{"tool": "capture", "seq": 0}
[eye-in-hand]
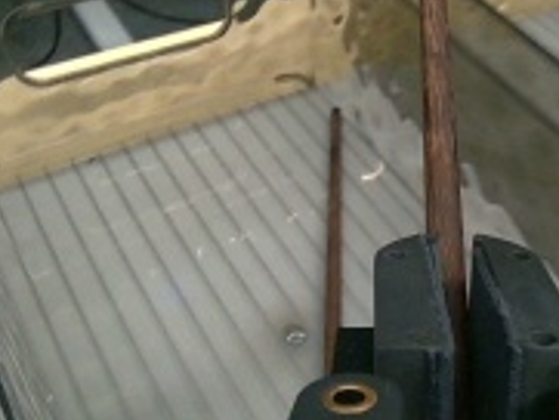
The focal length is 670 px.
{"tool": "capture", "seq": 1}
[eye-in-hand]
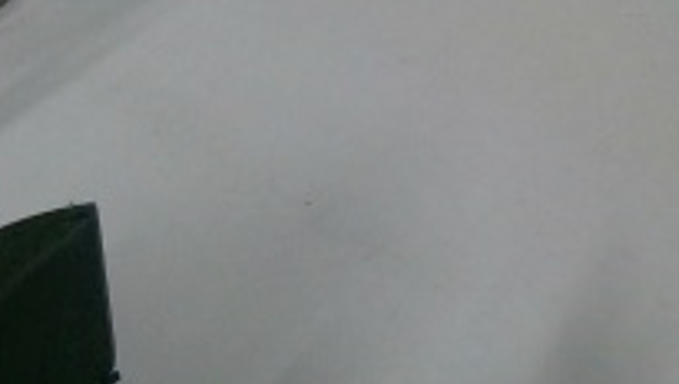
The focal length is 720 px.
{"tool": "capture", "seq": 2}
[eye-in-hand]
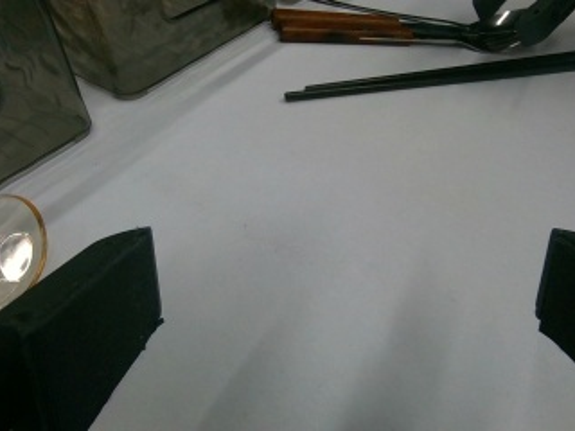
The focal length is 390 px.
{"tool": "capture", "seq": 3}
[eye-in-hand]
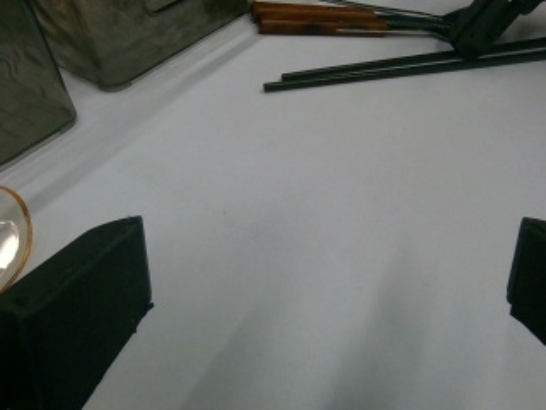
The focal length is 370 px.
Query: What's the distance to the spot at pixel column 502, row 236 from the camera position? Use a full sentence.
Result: The distance from the camera to the spot at pixel column 502, row 236 is 166 mm.
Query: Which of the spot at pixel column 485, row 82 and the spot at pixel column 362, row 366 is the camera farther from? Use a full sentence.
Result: Between the spot at pixel column 362, row 366 and the spot at pixel column 485, row 82, the one that lies farther from the camera is the spot at pixel column 485, row 82.
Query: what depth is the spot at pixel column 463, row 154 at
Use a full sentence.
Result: The distance between the camera and the spot at pixel column 463, row 154 comes out to 201 mm.
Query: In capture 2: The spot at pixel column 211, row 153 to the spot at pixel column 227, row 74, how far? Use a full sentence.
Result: The distance of the spot at pixel column 211, row 153 from the spot at pixel column 227, row 74 is about 73 mm.
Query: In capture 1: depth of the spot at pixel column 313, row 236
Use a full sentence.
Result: Measured from the camera, the spot at pixel column 313, row 236 is 152 mm away.
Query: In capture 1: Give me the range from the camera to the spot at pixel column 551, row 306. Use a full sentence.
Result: The spot at pixel column 551, row 306 sits 146 mm from the camera.
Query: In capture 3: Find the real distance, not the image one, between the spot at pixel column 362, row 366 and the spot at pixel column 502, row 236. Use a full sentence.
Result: The vector from the spot at pixel column 362, row 366 to the spot at pixel column 502, row 236 has a length of 95 mm.
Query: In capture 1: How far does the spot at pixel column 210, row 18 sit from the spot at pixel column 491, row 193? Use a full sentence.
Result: The straight-line distance between the spot at pixel column 491, row 193 and the spot at pixel column 210, row 18 is 87 mm.
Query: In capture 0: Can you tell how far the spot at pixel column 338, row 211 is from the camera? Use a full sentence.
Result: The distance between the camera and the spot at pixel column 338, row 211 comes out to 262 mm.
